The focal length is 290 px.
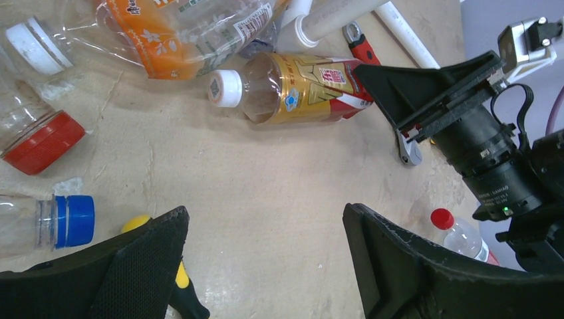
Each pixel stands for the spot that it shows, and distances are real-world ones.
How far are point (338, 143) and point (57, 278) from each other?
33.9cm

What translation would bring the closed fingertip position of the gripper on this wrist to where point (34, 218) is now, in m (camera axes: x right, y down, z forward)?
(-0.126, 0.006, 0.002)

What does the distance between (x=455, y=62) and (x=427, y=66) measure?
207 mm

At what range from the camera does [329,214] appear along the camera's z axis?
0.35 meters

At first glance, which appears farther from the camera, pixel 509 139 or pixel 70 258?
pixel 509 139

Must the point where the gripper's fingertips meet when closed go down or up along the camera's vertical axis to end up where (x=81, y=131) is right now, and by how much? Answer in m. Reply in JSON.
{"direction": "up", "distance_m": 0.042}

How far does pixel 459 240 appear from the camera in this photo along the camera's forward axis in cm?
49.3

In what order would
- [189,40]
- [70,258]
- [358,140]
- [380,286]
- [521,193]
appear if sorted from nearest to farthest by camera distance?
[70,258] < [380,286] < [189,40] < [521,193] < [358,140]

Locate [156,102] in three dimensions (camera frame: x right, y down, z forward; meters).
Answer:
(-0.107, -0.049, 0.236)

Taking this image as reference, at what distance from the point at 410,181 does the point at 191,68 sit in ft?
1.33

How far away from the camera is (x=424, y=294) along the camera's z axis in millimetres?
73

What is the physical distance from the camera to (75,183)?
19.6 centimetres

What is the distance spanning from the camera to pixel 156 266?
4.12 inches

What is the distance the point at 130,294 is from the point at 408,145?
45.6cm

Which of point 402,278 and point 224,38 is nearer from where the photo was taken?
point 402,278

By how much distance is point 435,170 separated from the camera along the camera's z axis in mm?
550

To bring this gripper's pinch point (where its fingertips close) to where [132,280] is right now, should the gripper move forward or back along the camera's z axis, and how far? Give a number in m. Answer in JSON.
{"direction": "back", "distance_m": 0.061}

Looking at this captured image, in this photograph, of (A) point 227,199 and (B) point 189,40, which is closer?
(B) point 189,40

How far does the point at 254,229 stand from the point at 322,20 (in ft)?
0.68

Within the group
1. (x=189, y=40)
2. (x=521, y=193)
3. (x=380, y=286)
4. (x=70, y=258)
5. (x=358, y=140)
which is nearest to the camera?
(x=70, y=258)

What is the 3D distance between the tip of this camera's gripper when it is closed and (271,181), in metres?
0.15

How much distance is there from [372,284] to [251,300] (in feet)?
0.65

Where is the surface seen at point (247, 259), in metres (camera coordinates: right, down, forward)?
(-0.036, 0.095, 0.275)

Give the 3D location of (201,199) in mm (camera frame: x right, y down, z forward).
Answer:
(-74, 34, 252)

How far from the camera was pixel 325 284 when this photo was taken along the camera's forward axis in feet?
1.11

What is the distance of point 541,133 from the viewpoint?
0.64m

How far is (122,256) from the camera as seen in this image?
3.25 inches
